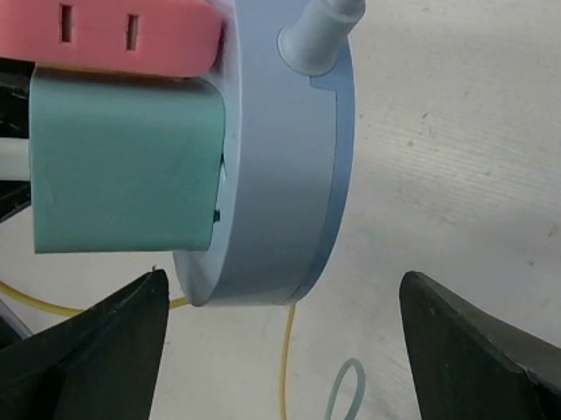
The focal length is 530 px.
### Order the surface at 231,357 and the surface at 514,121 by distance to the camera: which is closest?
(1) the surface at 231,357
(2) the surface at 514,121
2

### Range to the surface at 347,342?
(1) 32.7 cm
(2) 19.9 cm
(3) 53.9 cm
1

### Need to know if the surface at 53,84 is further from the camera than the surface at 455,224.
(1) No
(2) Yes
1

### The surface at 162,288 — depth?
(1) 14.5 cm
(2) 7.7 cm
1

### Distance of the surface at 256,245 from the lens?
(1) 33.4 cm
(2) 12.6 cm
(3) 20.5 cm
2

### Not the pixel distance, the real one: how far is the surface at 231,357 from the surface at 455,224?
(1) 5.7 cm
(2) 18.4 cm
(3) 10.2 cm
2

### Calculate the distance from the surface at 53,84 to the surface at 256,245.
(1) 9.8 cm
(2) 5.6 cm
2

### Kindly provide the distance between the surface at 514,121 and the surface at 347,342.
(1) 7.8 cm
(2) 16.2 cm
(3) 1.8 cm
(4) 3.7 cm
2

